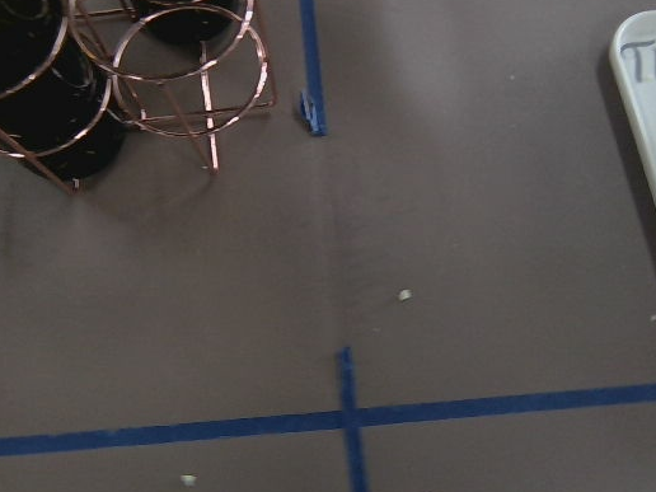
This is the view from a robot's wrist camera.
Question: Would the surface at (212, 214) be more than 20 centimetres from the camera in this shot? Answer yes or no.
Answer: yes

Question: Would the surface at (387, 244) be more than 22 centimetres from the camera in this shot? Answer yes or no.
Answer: yes

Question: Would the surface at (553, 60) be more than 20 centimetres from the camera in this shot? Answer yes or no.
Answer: yes

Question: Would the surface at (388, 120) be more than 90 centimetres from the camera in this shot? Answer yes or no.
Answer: no

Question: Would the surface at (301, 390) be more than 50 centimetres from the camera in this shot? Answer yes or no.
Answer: no

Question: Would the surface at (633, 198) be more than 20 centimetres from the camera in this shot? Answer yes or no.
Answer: yes

